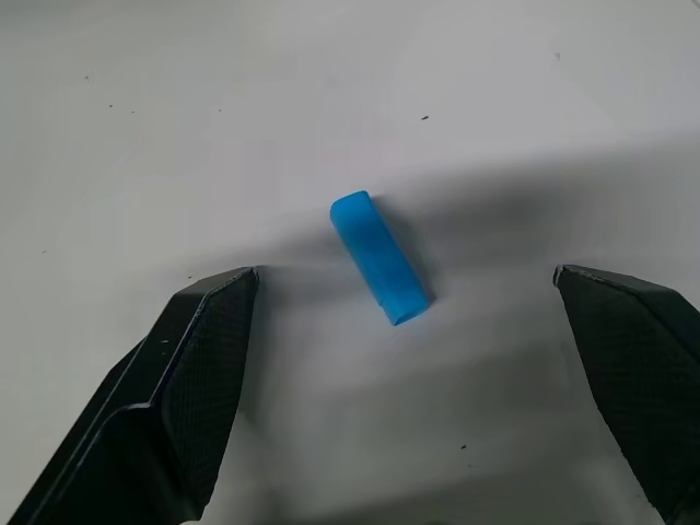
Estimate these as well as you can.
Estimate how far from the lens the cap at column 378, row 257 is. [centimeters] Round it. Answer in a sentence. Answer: Looking through the camera, the cap at column 378, row 257 is about 10 cm away.
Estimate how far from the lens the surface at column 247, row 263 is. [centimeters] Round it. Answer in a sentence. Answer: Looking through the camera, the surface at column 247, row 263 is about 11 cm away.
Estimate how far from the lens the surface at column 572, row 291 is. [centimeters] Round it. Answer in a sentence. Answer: Looking through the camera, the surface at column 572, row 291 is about 10 cm away.
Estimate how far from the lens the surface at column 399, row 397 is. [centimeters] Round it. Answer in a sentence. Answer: Looking through the camera, the surface at column 399, row 397 is about 10 cm away.
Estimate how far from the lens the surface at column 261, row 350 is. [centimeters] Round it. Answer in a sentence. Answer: Looking through the camera, the surface at column 261, row 350 is about 10 cm away.
